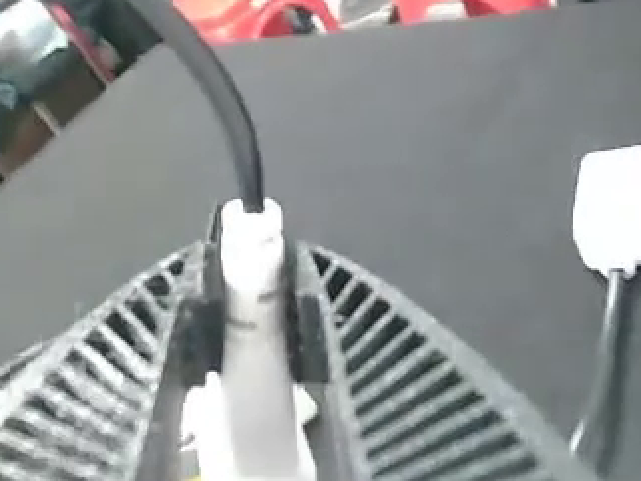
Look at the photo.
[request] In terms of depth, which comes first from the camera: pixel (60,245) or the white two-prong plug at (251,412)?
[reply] The white two-prong plug at (251,412).
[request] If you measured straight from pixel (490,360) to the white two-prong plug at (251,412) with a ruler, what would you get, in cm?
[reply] 22.4 cm.
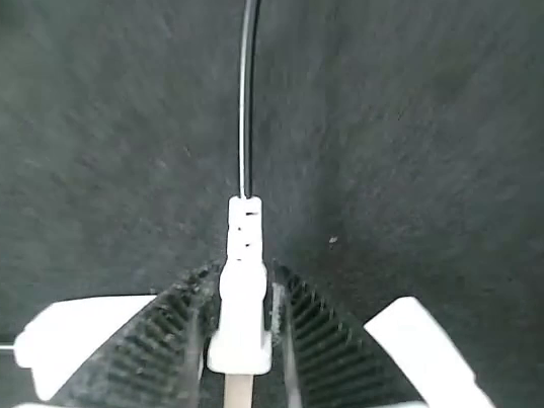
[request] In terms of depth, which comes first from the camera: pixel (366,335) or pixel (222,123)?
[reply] Pixel (366,335).
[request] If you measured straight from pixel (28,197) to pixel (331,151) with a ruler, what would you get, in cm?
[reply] 9.4 cm.
